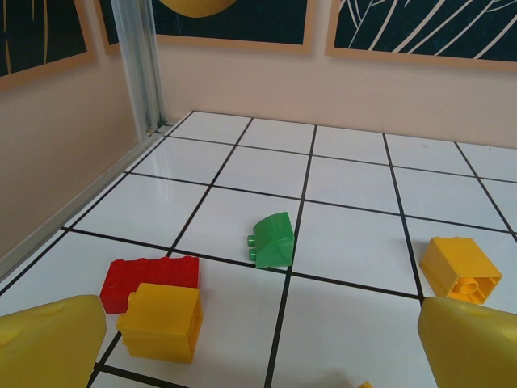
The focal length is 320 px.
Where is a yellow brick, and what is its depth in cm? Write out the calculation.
Pixel: (160, 325)
Opposite edges: (155, 358), (163, 286)
Apparent size = √((163 − 155)² + (358 − 286)²) = 72 px
Real size ≈ 4.2 cm
Depth = focal length × real size ÷ apparent size = 320 × 4.2 ÷ 72 = 18.7 cm
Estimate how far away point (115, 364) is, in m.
0.189
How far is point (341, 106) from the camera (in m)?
0.465
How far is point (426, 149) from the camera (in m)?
0.432
